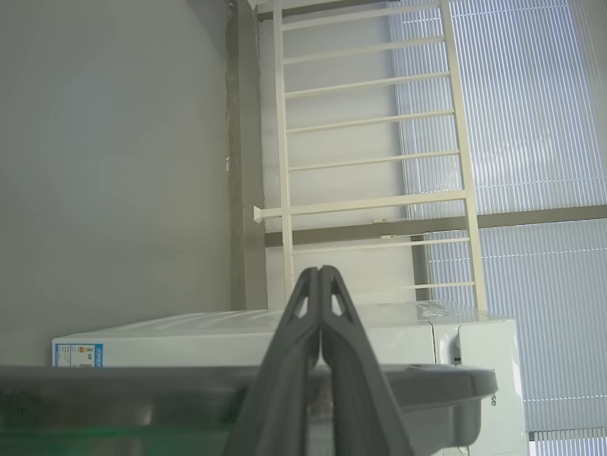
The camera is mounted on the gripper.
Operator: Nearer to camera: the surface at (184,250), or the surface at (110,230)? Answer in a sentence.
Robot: Of the surface at (184,250) and the surface at (110,230), nearest the camera position is the surface at (110,230).
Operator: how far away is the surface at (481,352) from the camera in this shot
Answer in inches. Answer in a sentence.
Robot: Along the camera's viewing axis, the surface at (481,352) is 15.6 in out.
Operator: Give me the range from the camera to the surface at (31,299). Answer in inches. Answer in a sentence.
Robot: The z-distance from the camera to the surface at (31,299) is 21.6 in.
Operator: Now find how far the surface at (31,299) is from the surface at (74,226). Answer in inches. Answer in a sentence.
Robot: The 3D distance between the surface at (74,226) and the surface at (31,299) comes to 5.9 in.
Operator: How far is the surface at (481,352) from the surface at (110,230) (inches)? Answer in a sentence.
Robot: The direct distance between the surface at (481,352) and the surface at (110,230) works out to 29.5 in.
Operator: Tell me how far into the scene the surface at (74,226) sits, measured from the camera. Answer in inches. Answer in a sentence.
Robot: The camera depth at the surface at (74,226) is 24.8 in.
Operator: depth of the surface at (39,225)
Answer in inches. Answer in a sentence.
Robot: From the look of it, the surface at (39,225) is 22.3 in from the camera.
